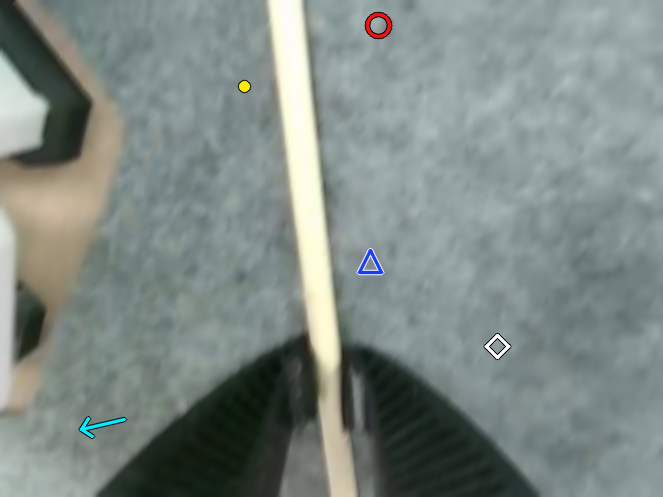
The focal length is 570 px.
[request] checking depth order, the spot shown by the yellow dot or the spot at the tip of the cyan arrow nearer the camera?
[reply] The spot shown by the yellow dot
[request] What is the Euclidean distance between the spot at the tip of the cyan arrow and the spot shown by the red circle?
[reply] Around 13.2 cm
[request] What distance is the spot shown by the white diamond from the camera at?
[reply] Around 13.6 cm
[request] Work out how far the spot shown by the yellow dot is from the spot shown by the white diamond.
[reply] Around 8.3 cm
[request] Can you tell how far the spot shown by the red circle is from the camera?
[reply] Around 11.6 cm
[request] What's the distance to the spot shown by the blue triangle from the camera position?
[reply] Around 13.3 cm
